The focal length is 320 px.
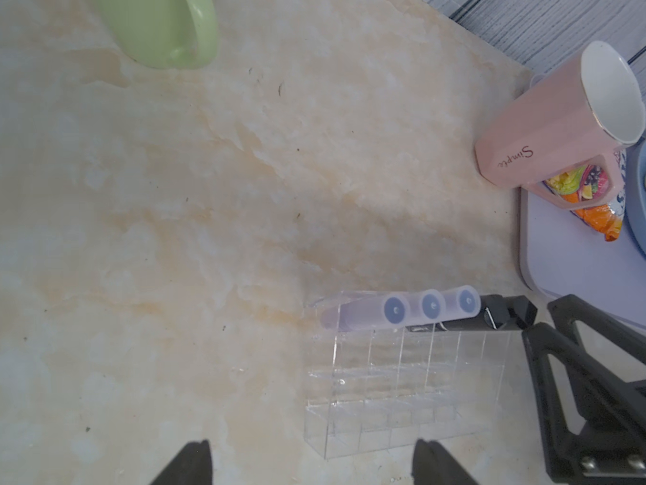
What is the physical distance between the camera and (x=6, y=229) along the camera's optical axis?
7.06 inches

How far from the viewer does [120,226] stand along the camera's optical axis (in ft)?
0.673

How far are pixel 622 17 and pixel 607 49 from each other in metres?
0.179

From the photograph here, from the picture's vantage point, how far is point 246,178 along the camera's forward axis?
249mm

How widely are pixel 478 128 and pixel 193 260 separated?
330 millimetres

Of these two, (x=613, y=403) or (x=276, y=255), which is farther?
(x=276, y=255)

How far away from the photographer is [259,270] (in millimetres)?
236

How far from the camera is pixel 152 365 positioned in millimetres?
193

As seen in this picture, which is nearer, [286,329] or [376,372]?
[286,329]

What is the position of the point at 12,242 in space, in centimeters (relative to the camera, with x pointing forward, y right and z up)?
(17.9, -18.5, 0.0)

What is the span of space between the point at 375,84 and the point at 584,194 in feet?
0.808

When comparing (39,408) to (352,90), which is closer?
(39,408)

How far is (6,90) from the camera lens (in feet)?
0.645

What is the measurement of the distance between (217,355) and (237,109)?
7.01 inches

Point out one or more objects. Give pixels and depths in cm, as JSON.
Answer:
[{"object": "organizer", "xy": [394, 401], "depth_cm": 25.7}]

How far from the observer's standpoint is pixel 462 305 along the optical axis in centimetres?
17.4

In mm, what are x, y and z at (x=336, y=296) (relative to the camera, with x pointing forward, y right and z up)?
(254, 10, -42)

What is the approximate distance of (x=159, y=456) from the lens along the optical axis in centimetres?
18.3
